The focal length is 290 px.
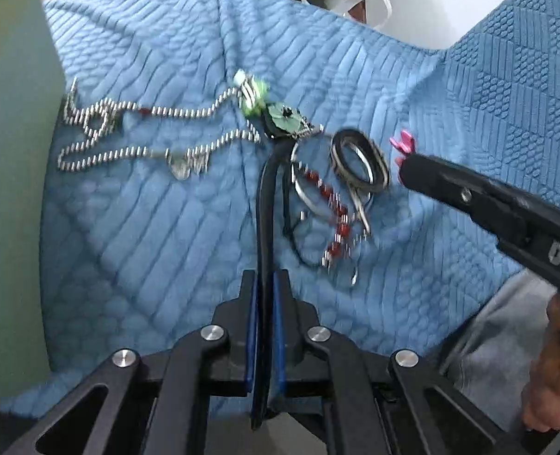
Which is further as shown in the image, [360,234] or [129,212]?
[360,234]

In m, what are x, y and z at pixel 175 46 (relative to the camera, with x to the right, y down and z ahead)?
(-0.073, -0.126, 0.159)

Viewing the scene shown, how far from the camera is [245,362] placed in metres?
0.073

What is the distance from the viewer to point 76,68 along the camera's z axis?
13.2 cm

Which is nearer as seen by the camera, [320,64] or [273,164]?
[273,164]

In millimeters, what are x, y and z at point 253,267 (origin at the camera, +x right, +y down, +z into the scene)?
(-13, 20, 138)

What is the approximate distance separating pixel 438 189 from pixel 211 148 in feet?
0.385

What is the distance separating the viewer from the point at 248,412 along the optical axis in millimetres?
119

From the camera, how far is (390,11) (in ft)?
1.233

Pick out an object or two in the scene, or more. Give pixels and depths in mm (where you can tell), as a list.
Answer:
- silver bead chain (129,153)
- blue quilted cover (156,225): 128 mm
- red bead bracelet (330,202)
- green pendant (284,121): 160 mm
- black cord (265,197)

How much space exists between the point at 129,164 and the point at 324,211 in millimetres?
111

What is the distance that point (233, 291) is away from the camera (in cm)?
13.1

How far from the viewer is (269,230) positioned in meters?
0.136

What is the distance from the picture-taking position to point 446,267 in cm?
19.4

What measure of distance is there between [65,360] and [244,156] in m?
0.143

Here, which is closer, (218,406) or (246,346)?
(246,346)

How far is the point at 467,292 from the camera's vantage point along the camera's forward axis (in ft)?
0.655

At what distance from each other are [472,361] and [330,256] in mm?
176
